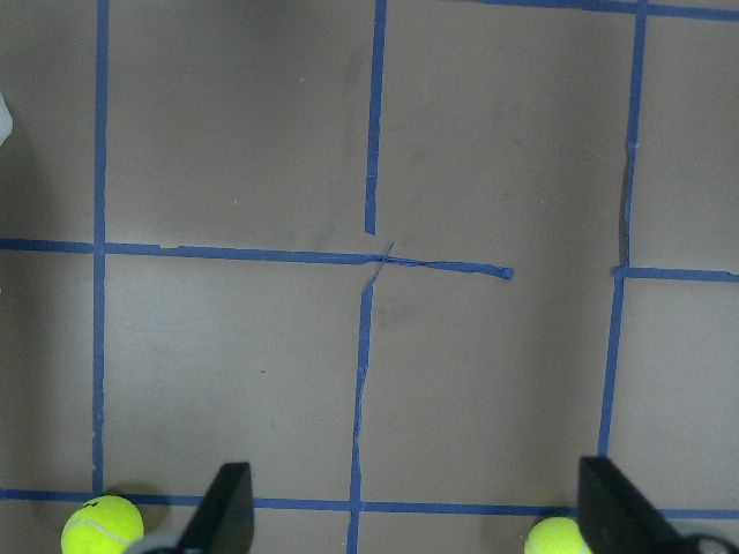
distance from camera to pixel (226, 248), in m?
Close to 0.485 m.
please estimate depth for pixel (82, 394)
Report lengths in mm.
Roughly 494 mm.
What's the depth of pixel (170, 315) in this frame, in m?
Depth: 0.489 m.
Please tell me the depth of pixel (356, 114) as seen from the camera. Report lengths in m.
Roughly 0.478 m from the viewpoint.
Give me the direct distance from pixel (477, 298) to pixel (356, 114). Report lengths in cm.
Close to 20.0 cm.
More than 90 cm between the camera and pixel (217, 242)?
no
